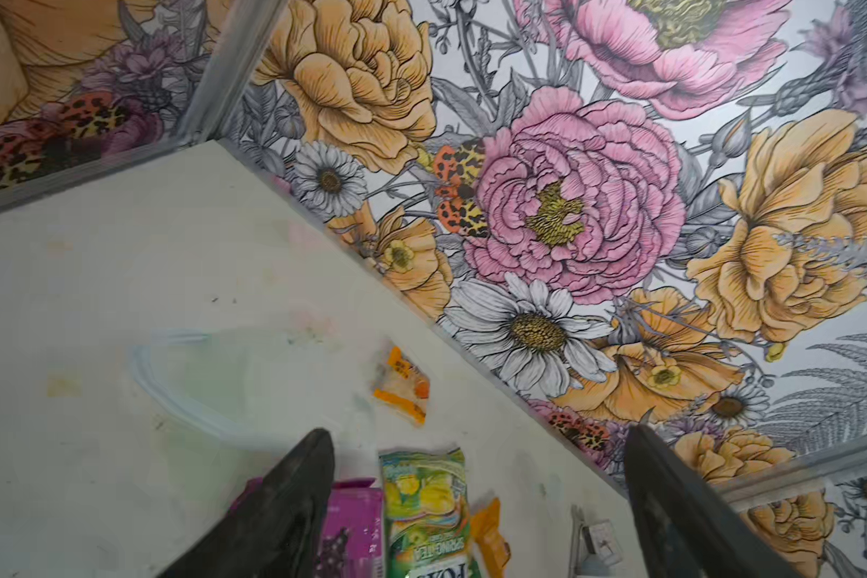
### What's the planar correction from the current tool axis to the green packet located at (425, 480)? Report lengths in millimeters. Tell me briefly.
Move the gripper 69 mm left and 375 mm down.

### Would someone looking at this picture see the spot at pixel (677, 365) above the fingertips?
Yes.

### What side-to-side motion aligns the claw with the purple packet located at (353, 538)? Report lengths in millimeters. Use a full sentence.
For the fingers to line up with the purple packet located at (353, 538), the hand should shift 121 mm left.

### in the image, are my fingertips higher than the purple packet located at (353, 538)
Yes.

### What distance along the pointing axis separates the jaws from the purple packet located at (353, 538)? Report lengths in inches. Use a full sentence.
Counting only the direction the gripper points, the purple packet located at (353, 538) is ahead of the jaw tips by 5.2 in.

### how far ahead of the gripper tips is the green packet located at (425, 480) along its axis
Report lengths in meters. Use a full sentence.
The axial distance from the jaws to the green packet located at (425, 480) is 0.229 m.

